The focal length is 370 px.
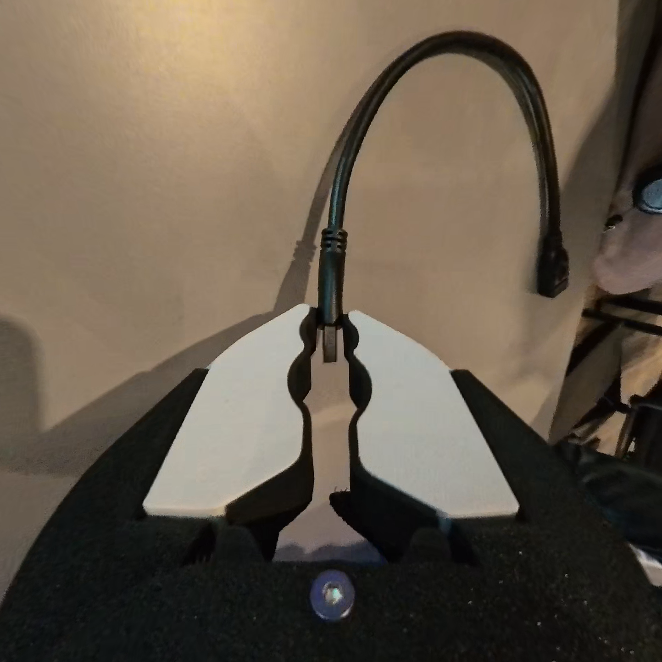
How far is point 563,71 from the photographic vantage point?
0.192 metres

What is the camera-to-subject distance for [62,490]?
0.125 meters

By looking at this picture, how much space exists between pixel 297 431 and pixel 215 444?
0.016 metres

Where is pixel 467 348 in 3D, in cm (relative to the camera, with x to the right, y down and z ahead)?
(8.2, 1.2, 22.3)

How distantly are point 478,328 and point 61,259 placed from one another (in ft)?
0.666

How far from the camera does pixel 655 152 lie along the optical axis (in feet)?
0.783

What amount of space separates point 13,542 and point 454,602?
0.146 m

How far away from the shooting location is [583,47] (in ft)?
0.640

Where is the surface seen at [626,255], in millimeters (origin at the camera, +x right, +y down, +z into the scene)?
(241, -60, 302)

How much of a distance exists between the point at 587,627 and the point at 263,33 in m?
0.157

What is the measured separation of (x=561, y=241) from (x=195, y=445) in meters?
0.240

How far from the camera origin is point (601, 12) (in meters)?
0.194

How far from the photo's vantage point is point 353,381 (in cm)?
10.3

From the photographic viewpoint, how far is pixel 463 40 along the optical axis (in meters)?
0.150

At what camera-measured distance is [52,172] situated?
100 millimetres

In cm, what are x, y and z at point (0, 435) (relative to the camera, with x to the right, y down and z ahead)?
(-9.9, 3.2, 11.0)

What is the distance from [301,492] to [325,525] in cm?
15.3

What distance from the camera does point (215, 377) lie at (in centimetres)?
9.1
